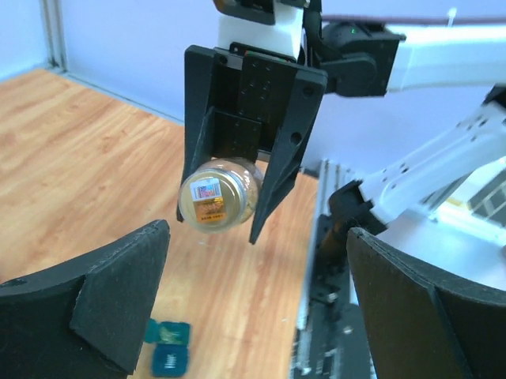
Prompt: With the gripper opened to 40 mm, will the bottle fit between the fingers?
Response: no

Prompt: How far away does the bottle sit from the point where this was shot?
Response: 182 mm

